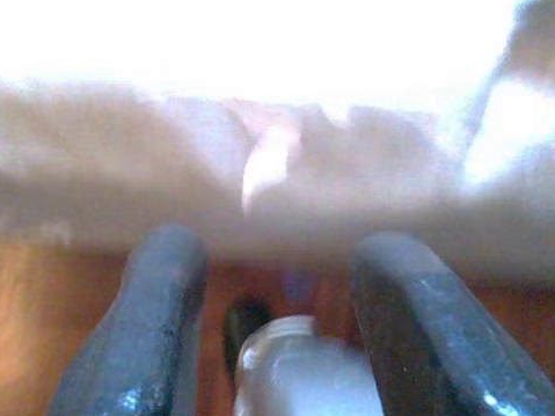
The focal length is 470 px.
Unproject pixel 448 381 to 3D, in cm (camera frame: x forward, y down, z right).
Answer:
(6.1, 2.3, 2.2)

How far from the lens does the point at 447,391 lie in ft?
0.202

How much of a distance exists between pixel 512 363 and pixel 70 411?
0.185ft

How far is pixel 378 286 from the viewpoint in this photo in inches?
3.41

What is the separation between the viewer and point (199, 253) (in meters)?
0.089

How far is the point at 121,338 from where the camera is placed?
6.1cm

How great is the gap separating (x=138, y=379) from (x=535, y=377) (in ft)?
0.166

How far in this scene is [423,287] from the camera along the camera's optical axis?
75 mm

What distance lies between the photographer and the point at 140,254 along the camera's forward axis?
82 mm

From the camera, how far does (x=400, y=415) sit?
0.077 m

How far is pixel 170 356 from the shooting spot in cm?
6.1

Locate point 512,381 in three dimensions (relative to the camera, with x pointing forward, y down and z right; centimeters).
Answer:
(5.9, 2.2, 2.9)

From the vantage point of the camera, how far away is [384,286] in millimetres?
84

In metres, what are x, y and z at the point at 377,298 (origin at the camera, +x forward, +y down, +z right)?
(0.087, 0.017, 0.019)
